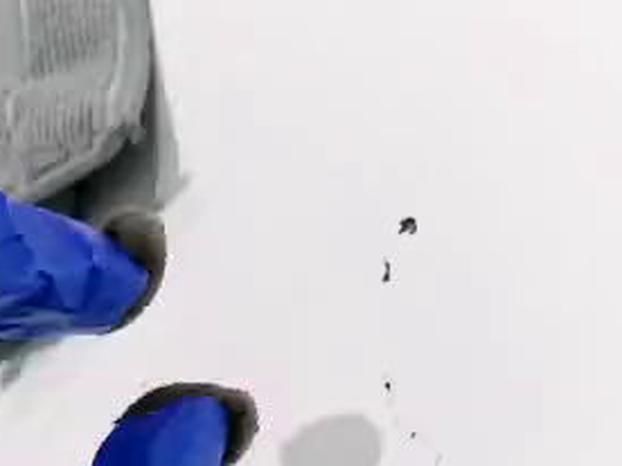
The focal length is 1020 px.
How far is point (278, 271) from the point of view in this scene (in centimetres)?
20.1

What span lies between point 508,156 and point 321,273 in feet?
0.137

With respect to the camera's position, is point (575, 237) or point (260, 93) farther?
point (260, 93)

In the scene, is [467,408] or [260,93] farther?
[260,93]

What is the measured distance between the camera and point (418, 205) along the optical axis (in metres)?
0.184

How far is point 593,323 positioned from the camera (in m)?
0.151

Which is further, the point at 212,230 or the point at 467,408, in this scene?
the point at 212,230

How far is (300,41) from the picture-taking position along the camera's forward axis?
22.3 cm

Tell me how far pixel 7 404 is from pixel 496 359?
0.445 feet

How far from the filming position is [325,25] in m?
0.219

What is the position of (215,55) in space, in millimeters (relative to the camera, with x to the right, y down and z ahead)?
(-23, -42, 244)

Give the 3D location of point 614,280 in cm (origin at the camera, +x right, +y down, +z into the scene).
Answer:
(4.5, 0.7, 15.1)

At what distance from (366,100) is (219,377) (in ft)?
0.203

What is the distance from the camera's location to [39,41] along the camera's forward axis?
1.024 feet

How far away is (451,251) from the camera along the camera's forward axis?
0.570 feet

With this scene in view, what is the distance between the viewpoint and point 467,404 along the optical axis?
0.159 metres

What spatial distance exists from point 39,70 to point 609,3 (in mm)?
184

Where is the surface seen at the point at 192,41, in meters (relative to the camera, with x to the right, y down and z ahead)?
(-0.029, -0.047, 0.253)

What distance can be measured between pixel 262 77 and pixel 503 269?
85 mm

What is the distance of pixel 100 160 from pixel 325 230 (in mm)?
81

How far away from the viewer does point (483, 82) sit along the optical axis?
0.185 m
